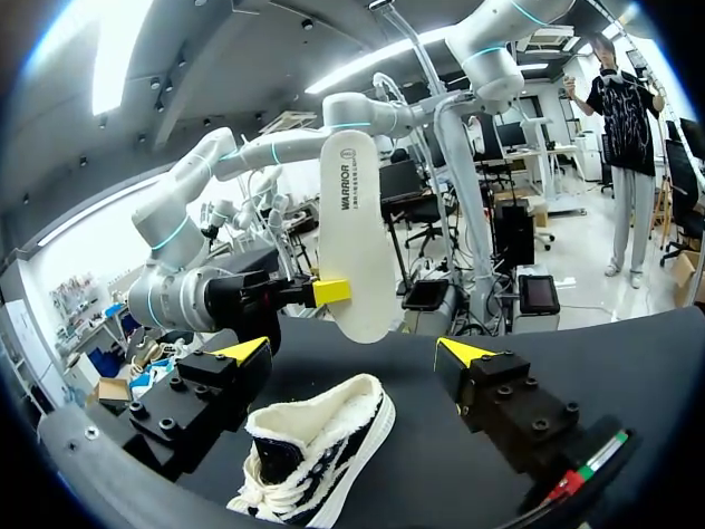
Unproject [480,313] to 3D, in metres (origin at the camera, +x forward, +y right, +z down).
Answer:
(1.083, 0.662, 0.256)

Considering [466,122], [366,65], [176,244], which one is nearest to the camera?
[176,244]

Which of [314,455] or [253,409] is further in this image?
[253,409]

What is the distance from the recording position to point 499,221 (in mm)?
1160

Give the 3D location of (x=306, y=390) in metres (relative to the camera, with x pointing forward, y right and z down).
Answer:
(0.327, -0.072, 0.196)

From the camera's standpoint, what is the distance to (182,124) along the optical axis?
121.14 inches

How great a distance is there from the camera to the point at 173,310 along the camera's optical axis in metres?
0.26

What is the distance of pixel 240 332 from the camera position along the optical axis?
254 mm

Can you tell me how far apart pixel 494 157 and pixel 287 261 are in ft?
5.88

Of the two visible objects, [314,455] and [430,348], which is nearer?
[314,455]

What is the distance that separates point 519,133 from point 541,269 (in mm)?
2980

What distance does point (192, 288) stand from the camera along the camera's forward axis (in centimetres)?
25.7

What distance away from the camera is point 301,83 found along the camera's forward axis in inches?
141.93

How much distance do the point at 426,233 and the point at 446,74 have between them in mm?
3859

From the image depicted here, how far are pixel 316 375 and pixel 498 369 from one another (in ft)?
1.12

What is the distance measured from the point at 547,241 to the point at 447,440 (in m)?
2.46

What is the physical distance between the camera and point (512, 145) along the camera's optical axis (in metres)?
2.72

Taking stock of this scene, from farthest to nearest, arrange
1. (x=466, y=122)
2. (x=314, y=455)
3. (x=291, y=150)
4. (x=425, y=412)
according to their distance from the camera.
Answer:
1. (x=466, y=122)
2. (x=291, y=150)
3. (x=425, y=412)
4. (x=314, y=455)

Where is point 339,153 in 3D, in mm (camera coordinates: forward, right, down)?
(250, -15, -128)

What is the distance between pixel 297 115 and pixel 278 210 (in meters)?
3.72

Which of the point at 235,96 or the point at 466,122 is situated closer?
the point at 466,122

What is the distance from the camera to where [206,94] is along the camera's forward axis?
2575 millimetres

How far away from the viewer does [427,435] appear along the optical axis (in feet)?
0.66
